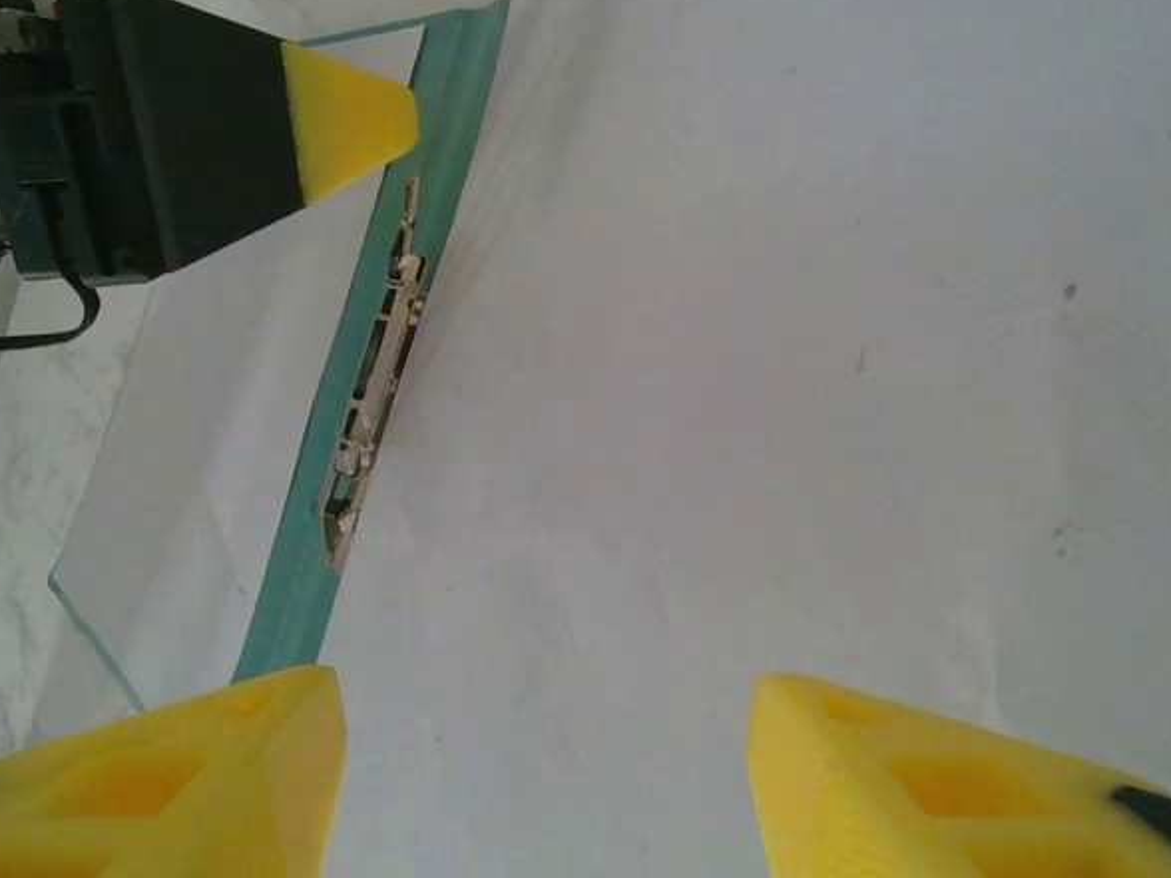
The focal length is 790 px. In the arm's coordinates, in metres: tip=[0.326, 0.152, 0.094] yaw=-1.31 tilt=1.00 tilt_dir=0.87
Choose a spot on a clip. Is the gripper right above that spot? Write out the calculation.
Clip: pixel (373, 421)
Where the gripper would land: (824, 698)
Gap right in the image ≈ -0.140 m
Gap up in the image ≈ 0.083 m
Image right, in the arm's axes = (cos(yaw), sin(yaw)) = (cos(-1.31), sin(-1.31)) = (0.258, -0.966)
Image up, in the arm's axes = (-sin(yaw), cos(yaw)) = (0.966, 0.258)
Move = gap right · image right + gap up · image up = -0.140 · (0.258, -0.966) + 0.083 · (0.966, 0.258) = (0.044, 0.157) m
Target = tip + move = (0.326, 0.152) + (0.044, 0.157) = (0.370, 0.309) m
Distance to move = √(0.044² + 0.157²) = 0.163 m
Lined up (within 0.02 m)? 0.163 ≥ 0.02, so no
